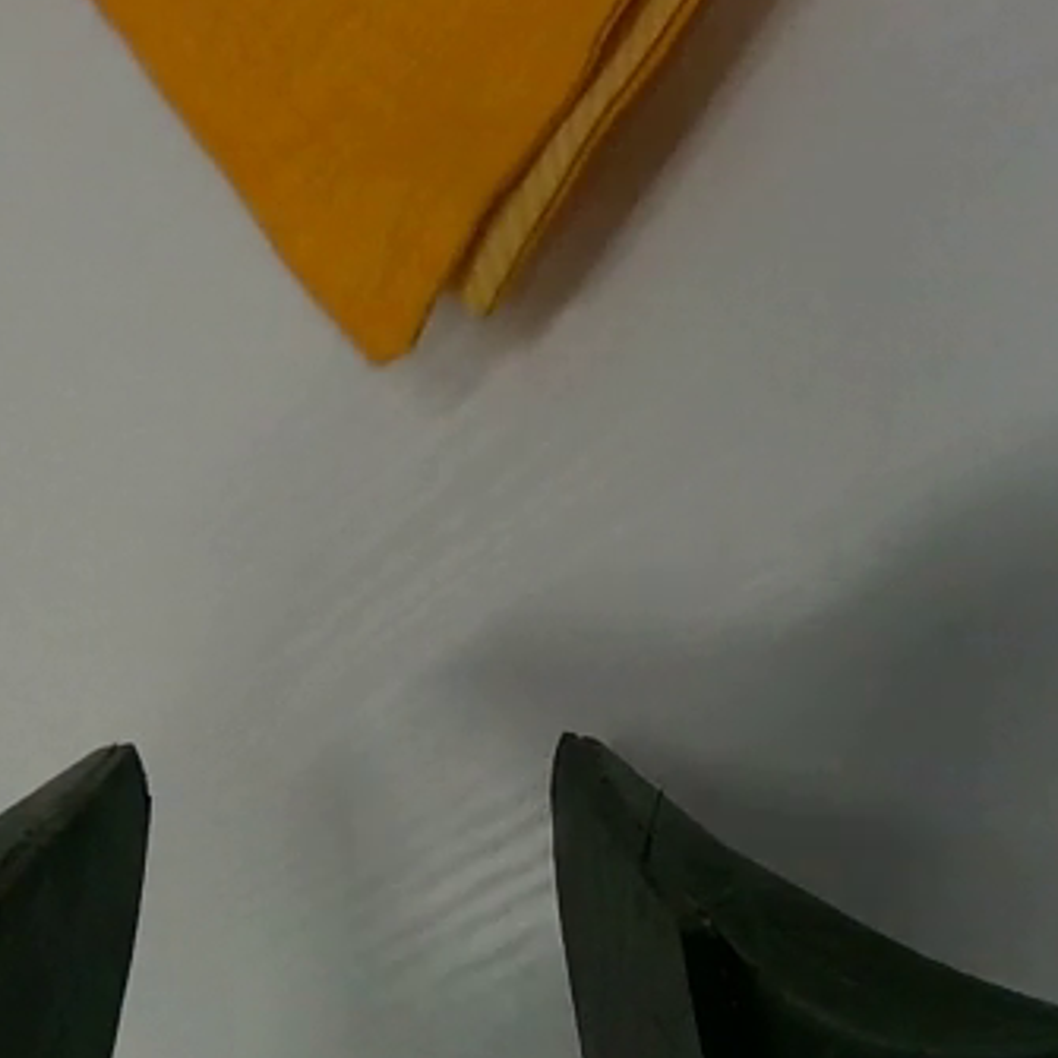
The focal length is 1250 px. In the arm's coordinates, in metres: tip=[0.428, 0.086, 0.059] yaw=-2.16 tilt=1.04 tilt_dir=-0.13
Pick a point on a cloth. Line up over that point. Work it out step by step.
Cloth: at (418, 39)
Going straight down, the gripper lands at: (488, 755)
Gap right in the image ~ -0.004 m
Gap up in the image ~ 0.097 m
Image right, in the arm's axes = (cos(yaw), sin(yaw)) = (cos(-2.16), sin(-2.16)) = (-0.556, -0.831)
Image up, in the arm's axes = (-sin(yaw), cos(yaw)) = (0.831, -0.556)
Move = gap right * image right + gap up * image up = -0.004 * (-0.556, -0.831) + 0.097 * (0.831, -0.556) = (0.083, -0.051) m
New position = tip + move = (0.428, 0.086) + (0.083, -0.051) = (0.511, 0.035) m
Length of the move = sqrt(0.083**2 + (-0.051)**2) = 0.097 m
Lined up already (within 0.02 m)? 0.097 >= 0.02, so no
